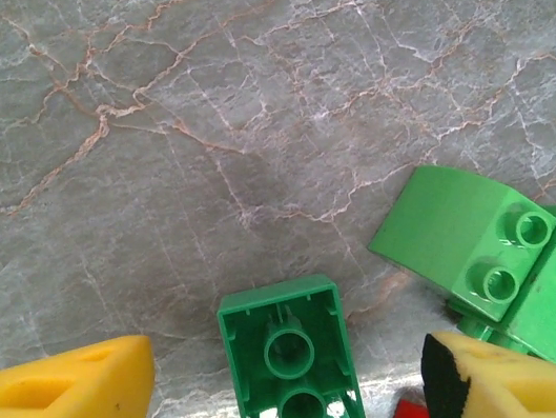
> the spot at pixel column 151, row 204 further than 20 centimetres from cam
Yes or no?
No
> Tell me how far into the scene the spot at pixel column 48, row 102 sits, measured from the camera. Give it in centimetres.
Around 12.5 centimetres
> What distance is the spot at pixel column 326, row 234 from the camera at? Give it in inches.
Around 5.2 inches
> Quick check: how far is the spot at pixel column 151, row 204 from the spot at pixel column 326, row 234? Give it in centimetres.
Around 5.5 centimetres
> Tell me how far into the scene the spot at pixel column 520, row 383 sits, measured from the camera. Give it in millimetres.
Around 70 millimetres
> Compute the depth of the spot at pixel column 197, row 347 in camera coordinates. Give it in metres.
Around 0.128 metres
